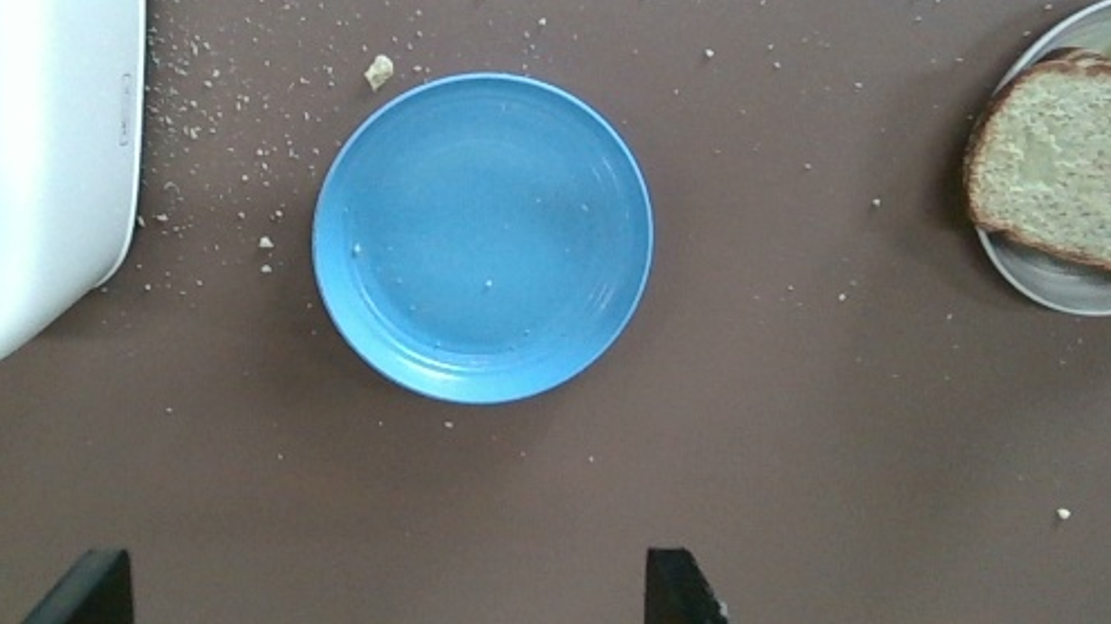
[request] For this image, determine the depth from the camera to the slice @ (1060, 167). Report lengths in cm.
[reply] 49.9
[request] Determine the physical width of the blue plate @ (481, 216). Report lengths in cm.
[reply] 19.6
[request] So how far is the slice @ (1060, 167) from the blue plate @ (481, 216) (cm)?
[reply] 33.7
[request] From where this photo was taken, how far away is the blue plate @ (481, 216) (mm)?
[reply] 518
